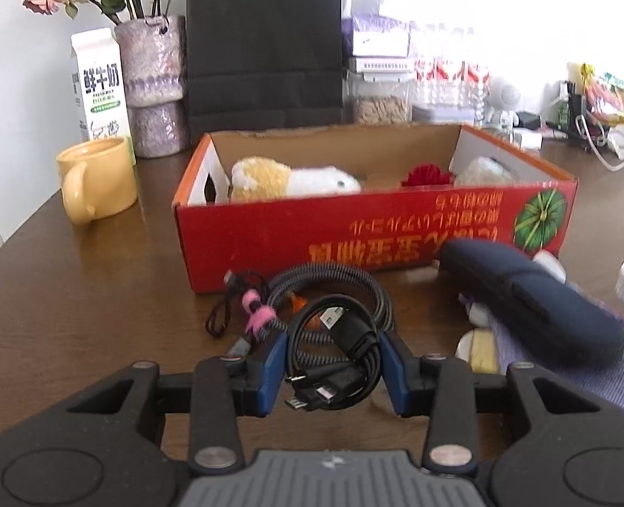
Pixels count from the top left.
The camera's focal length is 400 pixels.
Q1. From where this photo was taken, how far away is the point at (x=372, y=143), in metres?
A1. 0.479 m

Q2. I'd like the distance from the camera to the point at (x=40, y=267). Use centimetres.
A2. 33.4 cm

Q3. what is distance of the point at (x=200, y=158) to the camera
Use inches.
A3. 14.5 in

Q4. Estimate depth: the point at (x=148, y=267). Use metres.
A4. 0.330 m

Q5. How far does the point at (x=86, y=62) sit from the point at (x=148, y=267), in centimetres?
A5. 39.5 cm

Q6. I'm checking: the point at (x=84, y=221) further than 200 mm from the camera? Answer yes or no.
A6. Yes

